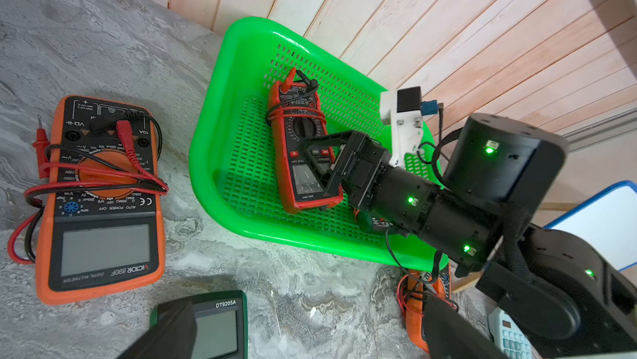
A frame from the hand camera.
**Name the object, the dark multimeter located at (219, 350) or the green basket located at (232, 151), that is farther from the gripper's fingertips.
(A) the green basket
(B) the dark multimeter**
A

**How far should the red multimeter located at (297, 118) move left/right, up/down and forward/back, in the camera's frame, to reach where the green basket located at (232, 151) is?
(A) 8.7 centimetres left, then 4.2 centimetres down, then 0.3 centimetres back
(B) 8.7 centimetres right, then 4.2 centimetres up, then 0.3 centimetres back
(C) 8.7 centimetres left, then 4.2 centimetres up, then 0.3 centimetres back
(D) 8.7 centimetres right, then 4.2 centimetres down, then 0.3 centimetres back**
A

